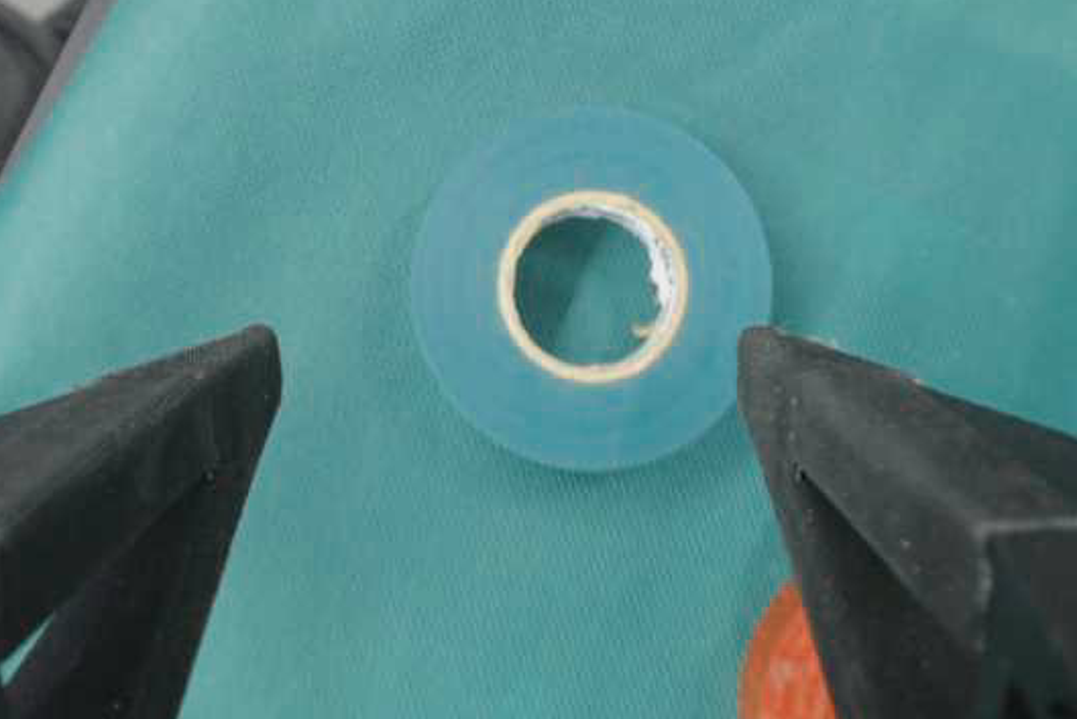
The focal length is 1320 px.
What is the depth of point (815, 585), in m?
0.13
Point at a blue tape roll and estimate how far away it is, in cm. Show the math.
Pixel: (562, 422)
Endpoints: (522, 454), (654, 120)
Apparent size = sqrt((654 - 522)^2 + (454 - 120)^2) = 359 px
Real size: about 6.8 cm
Depth = focal length * real size / apparent size = 1320 * 6.8 / 359 = 25.0 cm
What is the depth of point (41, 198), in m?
0.26
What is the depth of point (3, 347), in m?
0.26
